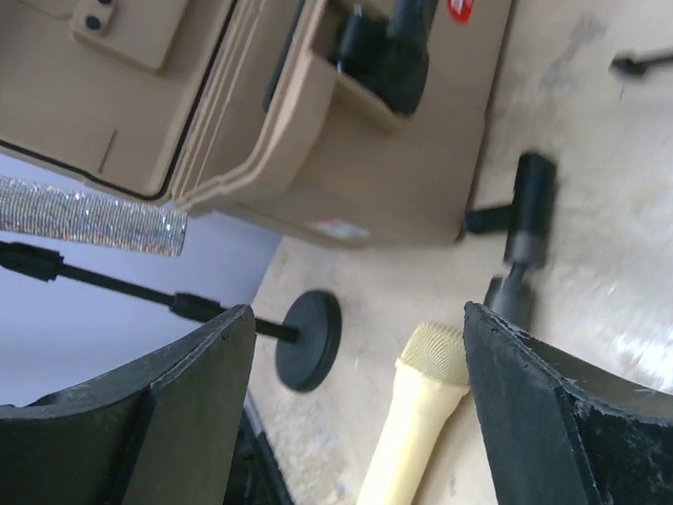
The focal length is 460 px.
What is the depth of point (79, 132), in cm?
43.4
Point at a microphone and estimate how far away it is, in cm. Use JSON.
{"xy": [24, 207], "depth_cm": 32.0}
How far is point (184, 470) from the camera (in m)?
0.088
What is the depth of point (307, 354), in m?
0.454
